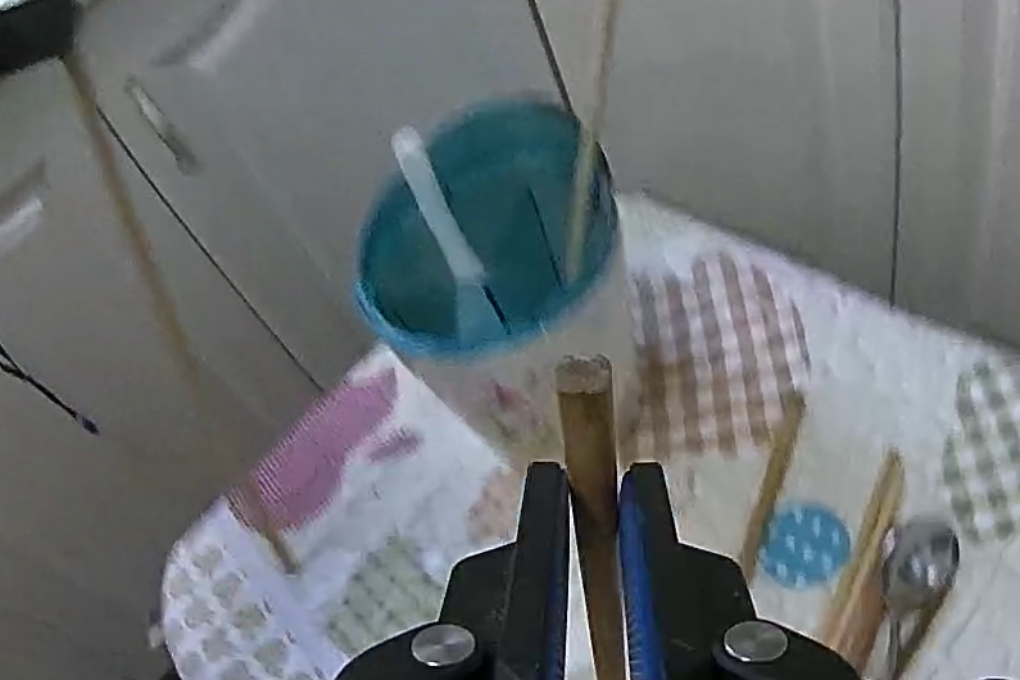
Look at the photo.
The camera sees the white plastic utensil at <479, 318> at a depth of 35.5 centimetres.
